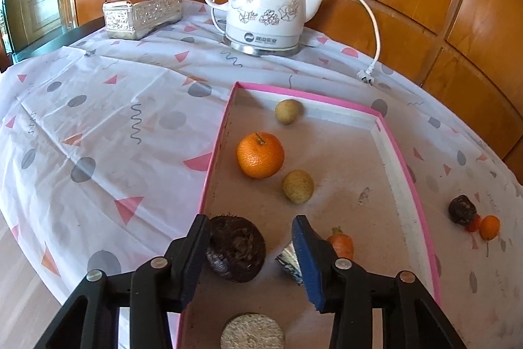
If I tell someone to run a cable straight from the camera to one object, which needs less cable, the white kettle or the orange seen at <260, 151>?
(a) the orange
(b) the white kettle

a

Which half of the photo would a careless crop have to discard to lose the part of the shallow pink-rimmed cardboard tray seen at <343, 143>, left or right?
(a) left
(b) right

b

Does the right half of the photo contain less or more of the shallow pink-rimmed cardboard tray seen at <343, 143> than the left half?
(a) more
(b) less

a

